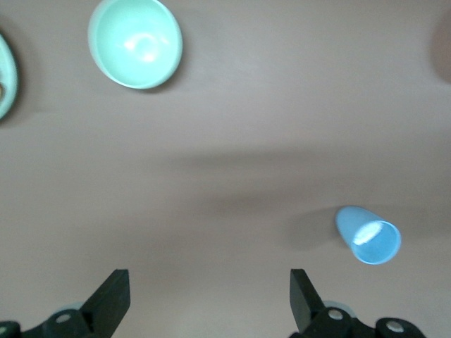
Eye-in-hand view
Prompt: How far up or down in the gripper frame must the TCP shift to be aligned with the pale green bowl at column 135, row 41?
Response: The pale green bowl at column 135, row 41 is 9.9in up.

Prompt: How far ahead of the fingertips, in the direction they point, is the pale green bowl at column 135, row 41?
Response: Approx. 12.0in.

Prompt: What left-right shift would put the TCP in line with the pale green bowl at column 135, row 41?
Response: It's 5.6in to the left.

